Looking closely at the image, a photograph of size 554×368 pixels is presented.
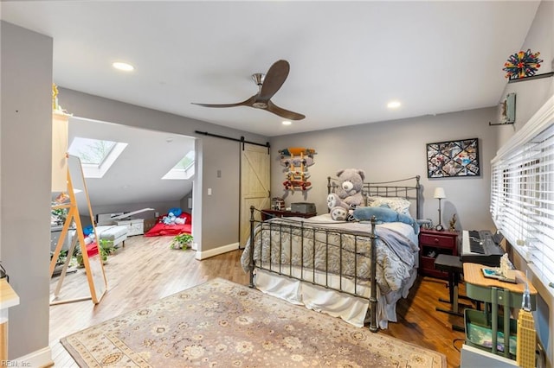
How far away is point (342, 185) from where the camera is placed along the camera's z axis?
4.18 m

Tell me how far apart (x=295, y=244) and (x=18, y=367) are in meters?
2.39

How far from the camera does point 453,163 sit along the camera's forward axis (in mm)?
3723

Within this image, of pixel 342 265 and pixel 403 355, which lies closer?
pixel 403 355

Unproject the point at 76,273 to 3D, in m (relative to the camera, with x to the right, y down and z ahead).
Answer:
(-2.97, 1.33, 3.67)

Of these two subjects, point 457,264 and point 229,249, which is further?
point 229,249

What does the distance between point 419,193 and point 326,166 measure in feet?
5.65

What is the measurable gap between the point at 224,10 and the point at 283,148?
13.4 ft

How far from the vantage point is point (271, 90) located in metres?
2.14

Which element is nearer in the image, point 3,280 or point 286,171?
point 3,280

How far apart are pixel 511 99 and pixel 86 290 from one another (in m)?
5.11

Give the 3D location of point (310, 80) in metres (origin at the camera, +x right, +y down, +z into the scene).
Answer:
(0.36, -1.12, 2.66)

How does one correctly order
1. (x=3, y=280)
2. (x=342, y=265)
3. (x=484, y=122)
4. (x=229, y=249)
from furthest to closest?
(x=229, y=249) > (x=484, y=122) > (x=342, y=265) > (x=3, y=280)

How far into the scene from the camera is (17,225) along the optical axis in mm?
1754

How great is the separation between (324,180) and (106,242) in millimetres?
4287

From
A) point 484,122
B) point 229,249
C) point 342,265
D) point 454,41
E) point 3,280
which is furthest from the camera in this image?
point 229,249

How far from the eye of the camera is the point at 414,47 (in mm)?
1981

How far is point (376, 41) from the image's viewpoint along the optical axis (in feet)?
6.28

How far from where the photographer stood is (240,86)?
2812 millimetres

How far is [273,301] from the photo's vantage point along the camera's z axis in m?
2.80

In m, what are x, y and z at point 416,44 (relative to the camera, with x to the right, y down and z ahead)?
(1.10, -1.10, 1.95)

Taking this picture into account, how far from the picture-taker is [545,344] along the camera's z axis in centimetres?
139

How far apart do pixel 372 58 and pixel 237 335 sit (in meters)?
2.71
